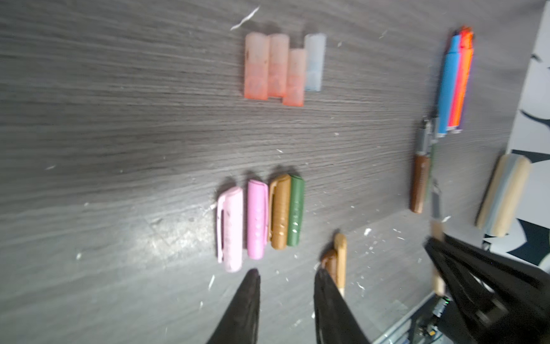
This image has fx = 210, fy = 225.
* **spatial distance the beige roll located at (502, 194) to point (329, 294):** 60.0 cm
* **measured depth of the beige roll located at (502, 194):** 43.8 cm
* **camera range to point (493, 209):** 44.7 cm
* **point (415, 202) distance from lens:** 28.8 cm
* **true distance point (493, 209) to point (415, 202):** 33.2 cm
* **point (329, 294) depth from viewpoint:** 7.7 cm
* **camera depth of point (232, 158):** 15.0 cm
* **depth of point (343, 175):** 21.1 cm
